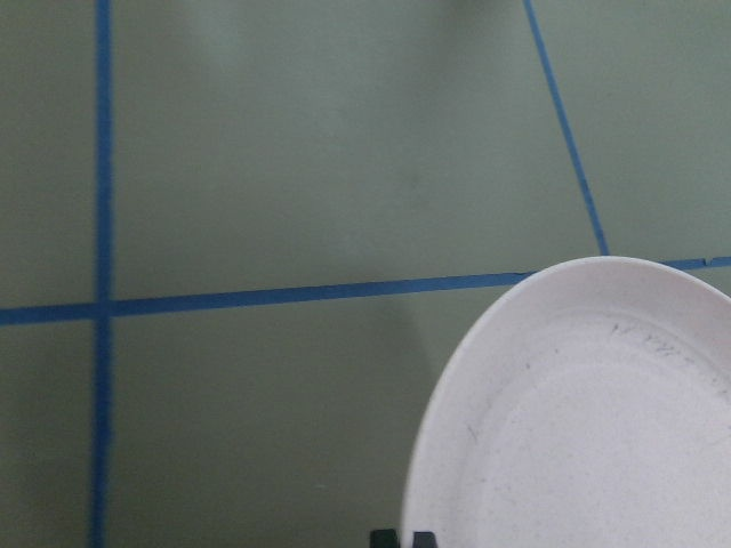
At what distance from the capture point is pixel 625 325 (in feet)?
0.773

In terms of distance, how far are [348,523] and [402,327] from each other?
13.4 cm

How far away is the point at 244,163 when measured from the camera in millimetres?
385

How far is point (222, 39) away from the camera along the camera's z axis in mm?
413

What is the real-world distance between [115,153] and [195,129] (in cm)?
5.7

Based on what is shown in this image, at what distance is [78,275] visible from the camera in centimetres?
32.5

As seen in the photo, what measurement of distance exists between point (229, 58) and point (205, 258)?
0.166 m

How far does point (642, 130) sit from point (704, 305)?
1.225ft

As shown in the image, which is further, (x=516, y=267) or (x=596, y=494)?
(x=516, y=267)

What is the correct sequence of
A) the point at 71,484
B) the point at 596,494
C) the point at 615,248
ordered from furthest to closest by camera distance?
the point at 615,248 > the point at 71,484 > the point at 596,494

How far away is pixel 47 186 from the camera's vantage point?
0.335 metres

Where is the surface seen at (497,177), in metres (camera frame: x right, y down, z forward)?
(0.114, -0.086, 0.460)

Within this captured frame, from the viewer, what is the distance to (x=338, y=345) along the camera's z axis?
364mm

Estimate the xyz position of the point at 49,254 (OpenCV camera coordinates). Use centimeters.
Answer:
(-19.3, -1.4, 32.3)

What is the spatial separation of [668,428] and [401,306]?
0.644 ft

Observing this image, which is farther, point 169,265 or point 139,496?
point 169,265

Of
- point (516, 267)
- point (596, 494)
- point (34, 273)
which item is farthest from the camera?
point (516, 267)

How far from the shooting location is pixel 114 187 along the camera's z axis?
34.9 centimetres

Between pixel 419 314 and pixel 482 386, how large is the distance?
0.192 metres

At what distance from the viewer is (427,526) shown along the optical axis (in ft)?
0.587

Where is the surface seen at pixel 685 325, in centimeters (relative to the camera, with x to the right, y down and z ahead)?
(14.5, 2.2, 24.0)

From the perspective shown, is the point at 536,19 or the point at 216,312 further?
the point at 536,19

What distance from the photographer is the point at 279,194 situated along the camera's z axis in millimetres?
386
